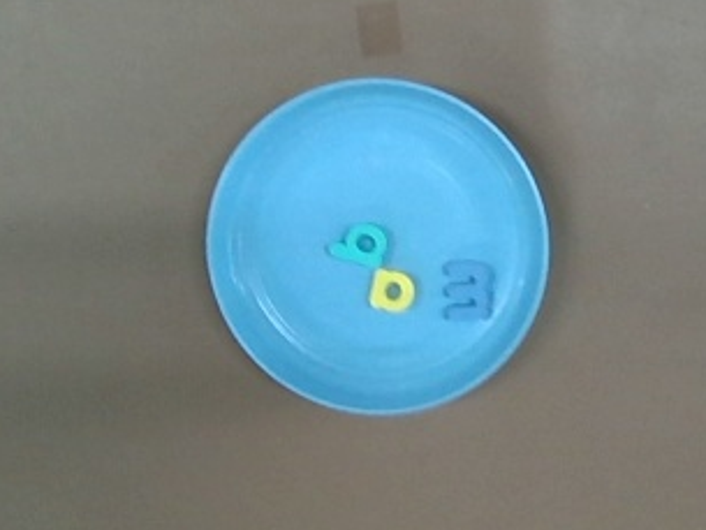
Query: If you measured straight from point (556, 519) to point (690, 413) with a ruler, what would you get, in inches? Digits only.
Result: 4.4
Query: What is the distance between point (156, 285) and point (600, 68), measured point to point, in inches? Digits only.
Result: 11.8
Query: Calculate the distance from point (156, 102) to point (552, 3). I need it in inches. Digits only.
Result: 9.4
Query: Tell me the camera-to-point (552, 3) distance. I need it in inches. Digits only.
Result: 20.1
